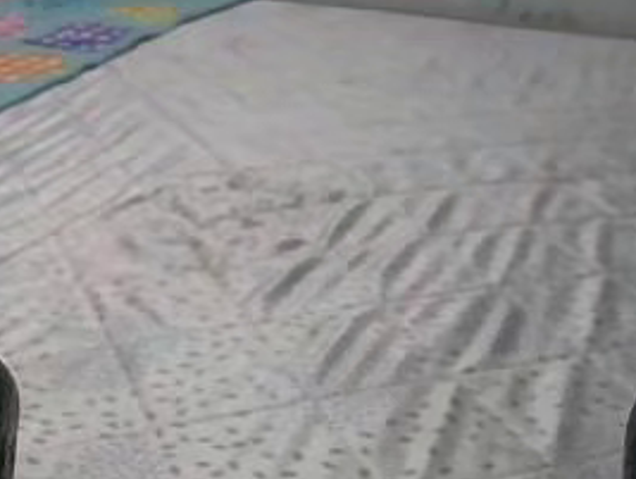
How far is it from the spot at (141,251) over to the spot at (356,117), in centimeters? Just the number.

42.5

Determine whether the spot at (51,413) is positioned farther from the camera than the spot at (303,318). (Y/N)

N

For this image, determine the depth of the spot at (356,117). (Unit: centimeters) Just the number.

112.7

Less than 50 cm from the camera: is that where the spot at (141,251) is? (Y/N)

N

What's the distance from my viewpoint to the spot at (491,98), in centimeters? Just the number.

122.5

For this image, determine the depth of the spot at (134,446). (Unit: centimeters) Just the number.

53.4

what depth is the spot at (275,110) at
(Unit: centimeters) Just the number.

113.5

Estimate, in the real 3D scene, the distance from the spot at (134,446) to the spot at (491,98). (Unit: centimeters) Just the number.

81.1

